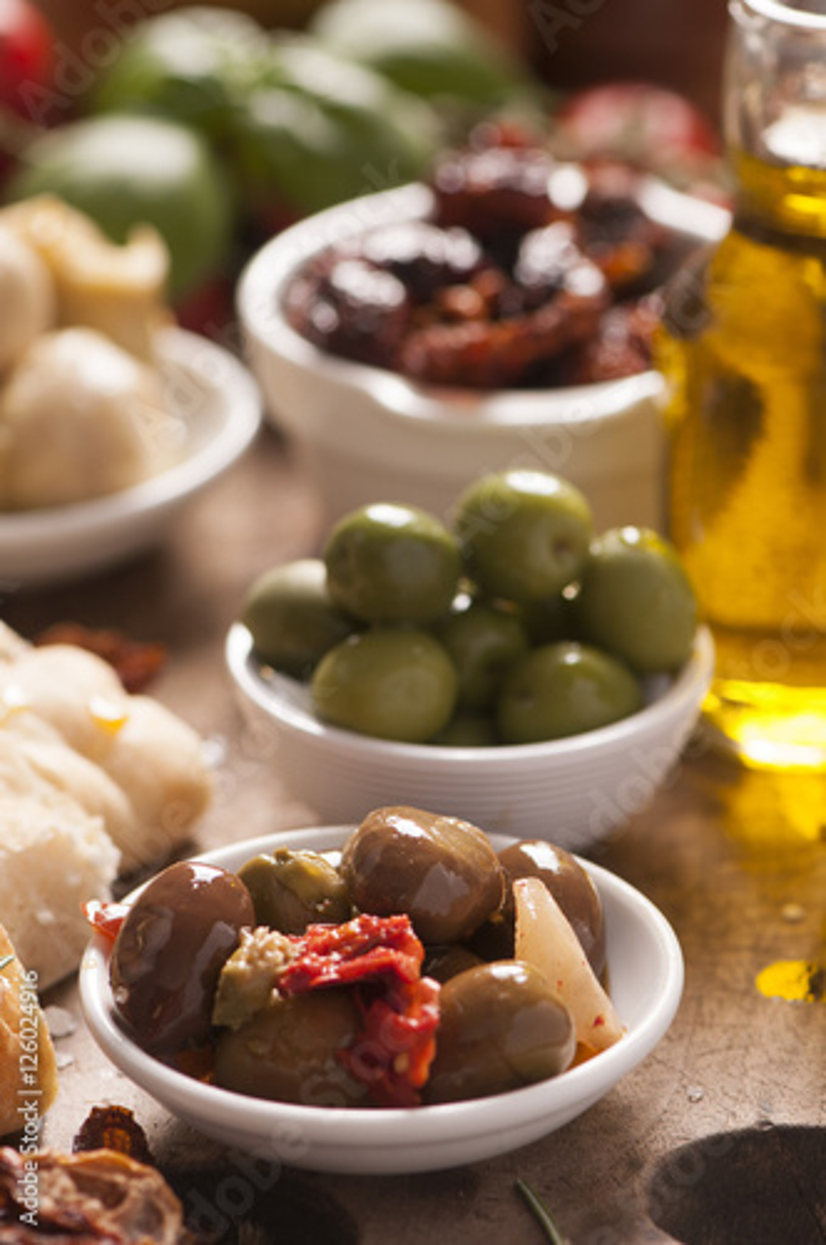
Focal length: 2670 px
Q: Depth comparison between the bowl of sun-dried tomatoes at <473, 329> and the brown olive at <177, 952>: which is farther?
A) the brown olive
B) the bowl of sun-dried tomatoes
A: B
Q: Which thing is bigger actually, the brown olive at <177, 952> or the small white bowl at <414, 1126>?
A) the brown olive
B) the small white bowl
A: B
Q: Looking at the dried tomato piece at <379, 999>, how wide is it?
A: 24 millimeters
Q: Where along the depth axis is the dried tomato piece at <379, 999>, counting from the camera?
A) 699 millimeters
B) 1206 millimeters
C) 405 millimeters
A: C
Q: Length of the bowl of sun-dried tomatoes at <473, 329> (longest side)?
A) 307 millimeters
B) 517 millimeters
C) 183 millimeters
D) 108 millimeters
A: D
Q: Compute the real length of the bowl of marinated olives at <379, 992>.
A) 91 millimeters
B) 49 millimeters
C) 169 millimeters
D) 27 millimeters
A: A
